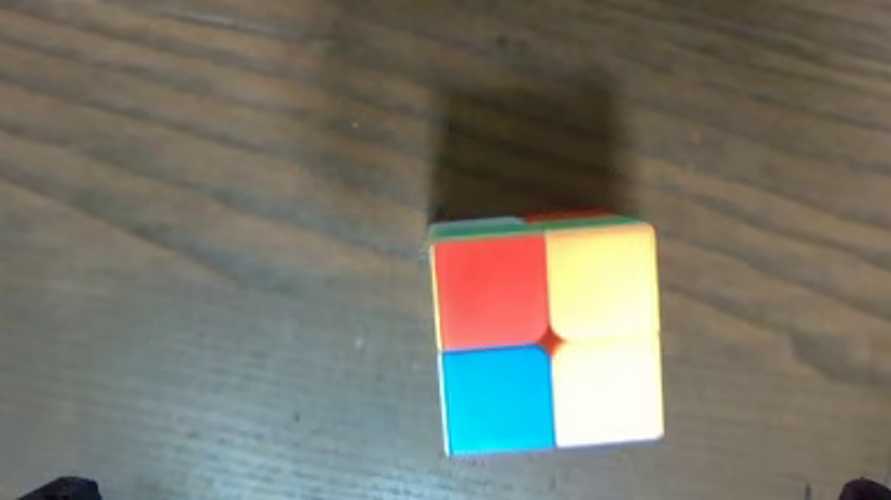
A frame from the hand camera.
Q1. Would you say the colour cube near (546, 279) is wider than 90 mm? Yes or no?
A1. no

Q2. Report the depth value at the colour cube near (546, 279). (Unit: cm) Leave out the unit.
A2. 16.6

